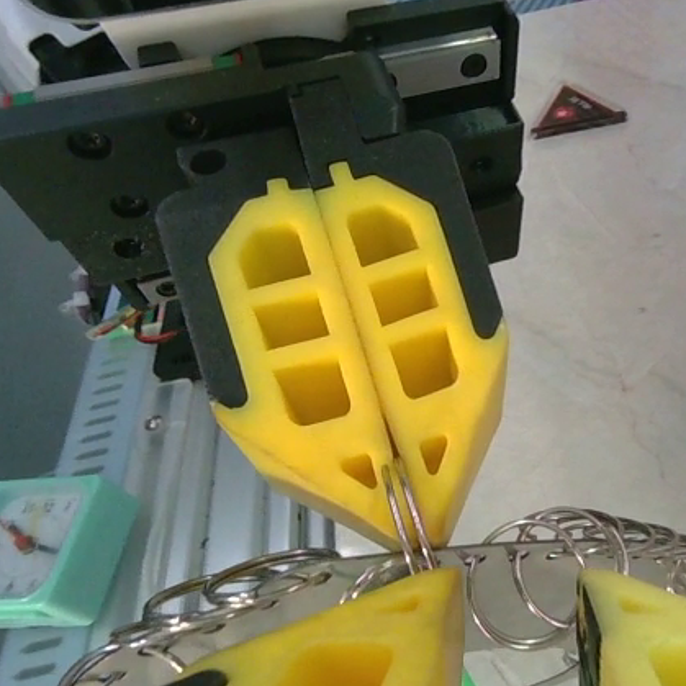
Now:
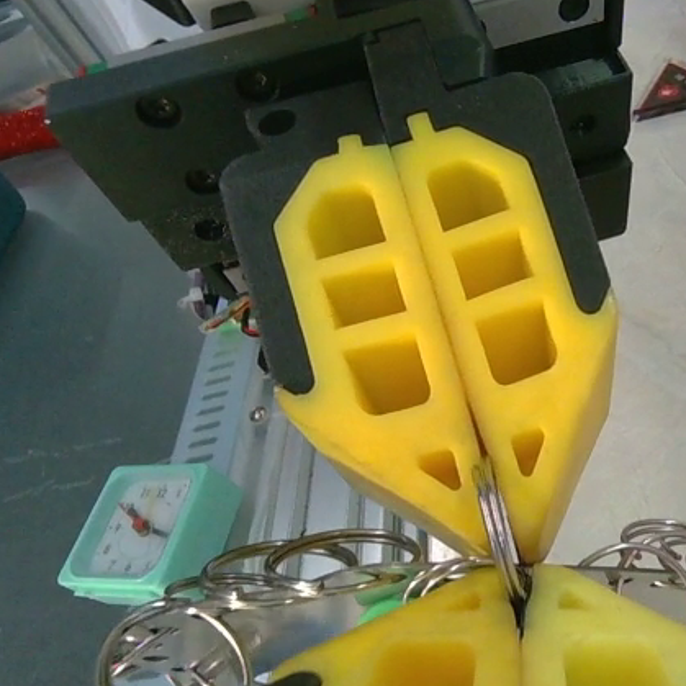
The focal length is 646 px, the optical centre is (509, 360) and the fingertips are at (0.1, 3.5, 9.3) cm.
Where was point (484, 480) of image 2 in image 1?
[399, 478]
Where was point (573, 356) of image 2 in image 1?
[472, 374]
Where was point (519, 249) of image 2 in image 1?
[427, 283]
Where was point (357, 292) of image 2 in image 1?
[285, 318]
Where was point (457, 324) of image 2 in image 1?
[374, 347]
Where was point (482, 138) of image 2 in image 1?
[394, 186]
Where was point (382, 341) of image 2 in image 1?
[308, 361]
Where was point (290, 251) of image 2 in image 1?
[224, 281]
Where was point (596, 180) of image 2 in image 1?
[492, 213]
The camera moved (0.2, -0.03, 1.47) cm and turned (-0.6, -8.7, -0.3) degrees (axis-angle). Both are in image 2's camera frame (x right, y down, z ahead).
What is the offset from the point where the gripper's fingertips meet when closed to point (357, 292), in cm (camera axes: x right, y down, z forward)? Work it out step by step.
Match in image 1: (285, 318)
Lens distortion: small
With the camera's turn undone = (285, 318) rotated by (0.6, 8.7, 0.3) degrees = (390, 312)
Shift in x = 390 - 357 = 33 px
Pixels from centre = 390 - 509 = -119 px
Depth = (focal length × move right - pixels from centre × move ahead) / shift = (646 × 0.2 - (-119) × 1.47) / 33 = (129.2 - (-174.93)) / 33 = 304.13 / 33 = 9.2 cm
Right of the camera = (x - centre x) × depth / focal length = (357 - 509) × 9.2 / 646 = -2.2 cm
Down from the camera = (y - centre y) × depth / focal length = (292 - 360) × 9.2 / 646 = -1.0 cm
From the fingertips = (right, down, depth) - fingertips = (-2.2, -1.0, 9.2) - (0.1, 3.5, 9.3) = (-2.3, -4.5, -0.1) cm
Between the fingers? no
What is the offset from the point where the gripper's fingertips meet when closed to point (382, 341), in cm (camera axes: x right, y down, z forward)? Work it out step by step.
Match in image 1: (308, 361)
Lens distortion: small
With the camera's turn undone = (308, 361) rotated by (0.6, 8.7, 0.3) degrees = (412, 354)
Shift in x = 412 - 382 = 30 px
Pixels from centre = 412 - 509 = -97 px
Depth = (focal length × move right - pixels from centre × move ahead) / shift = (646 × 0.2 - (-97) × 1.47) / 30 = (129.2 - (-142.59)) / 30 = 271.79 / 30 = 9.1 cm
Right of the camera = (x - centre x) × depth / focal length = (382 - 509) × 9.1 / 646 = -1.8 cm
Down from the camera = (y - centre y) × depth / focal length = (341 - 360) × 9.1 / 646 = -0.3 cm
From the fingertips = (right, down, depth) - fingertips = (-1.8, -0.3, 9.1) - (0.1, 3.5, 9.3) = (-1.9, -3.8, -0.2) cm
Between the fingers? no
